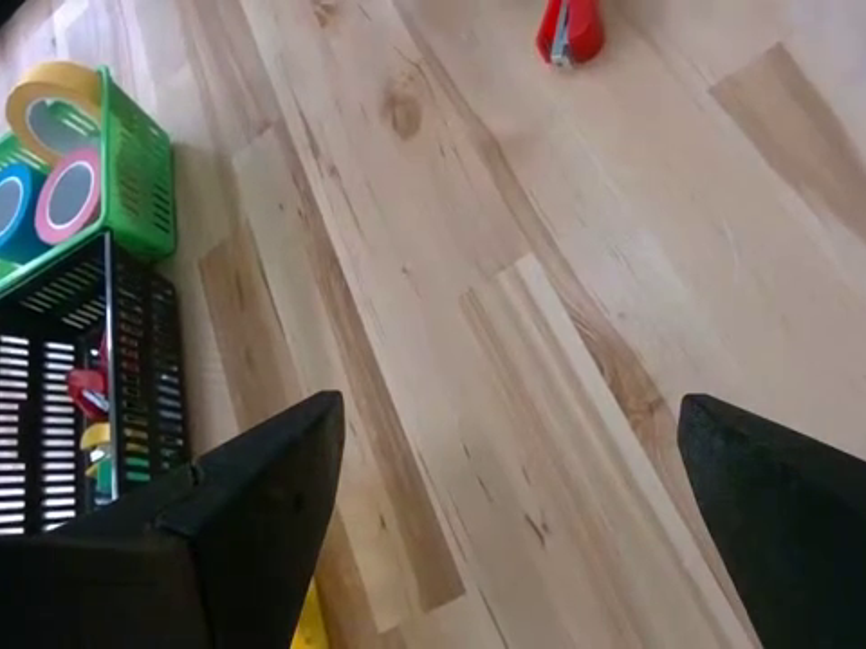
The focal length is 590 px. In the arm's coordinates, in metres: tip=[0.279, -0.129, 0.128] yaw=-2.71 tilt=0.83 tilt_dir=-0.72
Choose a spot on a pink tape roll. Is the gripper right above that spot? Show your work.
Pink tape roll: at (71, 191)
Where the gripper would land: (631, 497)
Offset right in the image ≈ -0.282 m
Offset up in the image ≈ 0.177 m
Image right, in the arm's axes = (cos(yaw), sin(yaw)) = (cos(-2.71), sin(-2.71)) = (-0.908, -0.418)
Image up, in the arm's axes = (-sin(yaw), cos(yaw)) = (0.418, -0.908)
Move = offset right * image right + offset up * image up = -0.282 * (-0.908, -0.418) + 0.177 * (0.418, -0.908) = (0.330, -0.043) m
Goal = tip + move = (0.279, -0.129) + (0.330, -0.043) = (0.609, -0.172) m
Length of the move = sqrt(0.330^2 + (-0.043)^2) = 0.333 m
Lined up (within 0.02 m)? 0.333 >= 0.02, so no
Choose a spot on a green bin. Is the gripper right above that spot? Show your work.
Green bin: at (139, 210)
Where the gripper would land: (631, 497)
Offset right in the image ≈ -0.245 m
Offset up in the image ≈ 0.164 m
Image right, in the arm's axes = (cos(yaw), sin(yaw)) = (cos(-2.71), sin(-2.71)) = (-0.908, -0.418)
Image up, in the arm's axes = (-sin(yaw), cos(yaw)) = (0.418, -0.908)
Move = offset right * image right + offset up * image up = -0.245 * (-0.908, -0.418) + 0.164 * (0.418, -0.908) = (0.291, -0.047) m
Goal = tip + move = (0.279, -0.129) + (0.291, -0.047) = (0.570, -0.176) m
Length of the move = sqrt(0.291^2 + (-0.047)^2) = 0.295 m
Lined up (within 0.02 m)? 0.295 >= 0.02, so no
